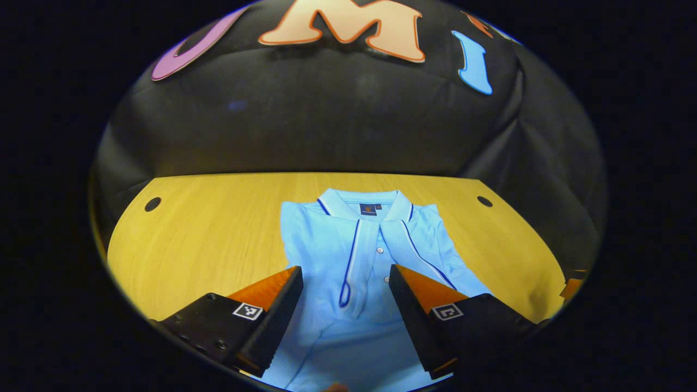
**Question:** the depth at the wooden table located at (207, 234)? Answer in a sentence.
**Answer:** The scene depth at the wooden table located at (207, 234) is 19cm.

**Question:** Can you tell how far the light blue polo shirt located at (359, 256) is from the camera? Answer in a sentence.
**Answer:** The range from the camera to the light blue polo shirt located at (359, 256) is 19cm.

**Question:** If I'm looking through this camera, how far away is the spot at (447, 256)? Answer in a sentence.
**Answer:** The distance between the lens and the spot at (447, 256) is 20cm.

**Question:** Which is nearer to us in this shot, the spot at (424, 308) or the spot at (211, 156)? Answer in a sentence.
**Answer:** From the camera's viewpoint, the closer of the spot at (424, 308) and the spot at (211, 156) is the spot at (424, 308).

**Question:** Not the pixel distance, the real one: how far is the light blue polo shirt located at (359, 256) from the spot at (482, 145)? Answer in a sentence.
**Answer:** The 3D distance between the light blue polo shirt located at (359, 256) and the spot at (482, 145) comes to 53cm.

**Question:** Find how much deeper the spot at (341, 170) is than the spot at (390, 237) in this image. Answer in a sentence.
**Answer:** The distance from the camera to the spot at (341, 170) exceeds that to the spot at (390, 237) by 17cm.

